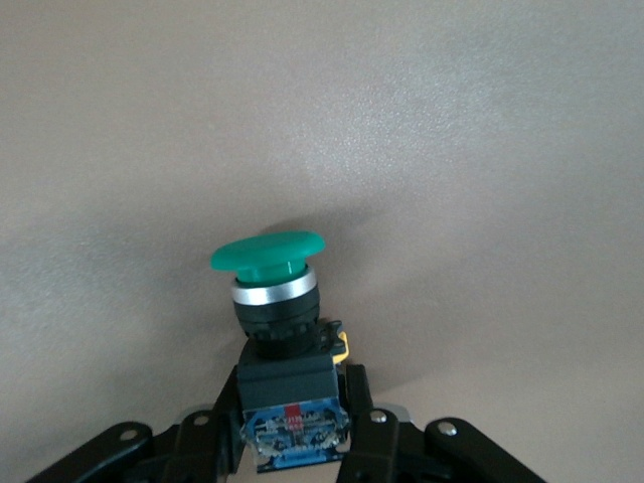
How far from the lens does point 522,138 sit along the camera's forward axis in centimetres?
15.4

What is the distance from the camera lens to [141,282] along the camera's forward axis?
0.511 feet

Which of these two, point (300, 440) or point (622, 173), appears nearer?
point (300, 440)

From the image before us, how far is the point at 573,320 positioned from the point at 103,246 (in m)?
0.197

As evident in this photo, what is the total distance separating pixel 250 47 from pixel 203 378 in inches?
5.24

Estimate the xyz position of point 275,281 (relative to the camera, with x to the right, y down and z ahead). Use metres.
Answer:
(-0.016, 0.012, 0.124)

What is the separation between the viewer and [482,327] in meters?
0.164

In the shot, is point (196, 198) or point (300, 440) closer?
point (300, 440)

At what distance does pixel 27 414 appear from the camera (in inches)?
6.35

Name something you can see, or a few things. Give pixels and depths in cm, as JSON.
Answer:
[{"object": "small green-capped push button", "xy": [269, 265], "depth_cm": 12.3}]

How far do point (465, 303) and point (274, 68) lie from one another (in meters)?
0.121

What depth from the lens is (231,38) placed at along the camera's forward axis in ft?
0.473

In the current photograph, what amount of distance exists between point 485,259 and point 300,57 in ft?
0.355

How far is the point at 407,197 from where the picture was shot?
0.155m

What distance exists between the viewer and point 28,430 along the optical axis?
0.162 m

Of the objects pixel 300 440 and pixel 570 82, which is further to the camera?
pixel 570 82

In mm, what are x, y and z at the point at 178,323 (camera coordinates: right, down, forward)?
(-60, 33, 159)

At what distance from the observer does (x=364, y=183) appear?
15.4cm
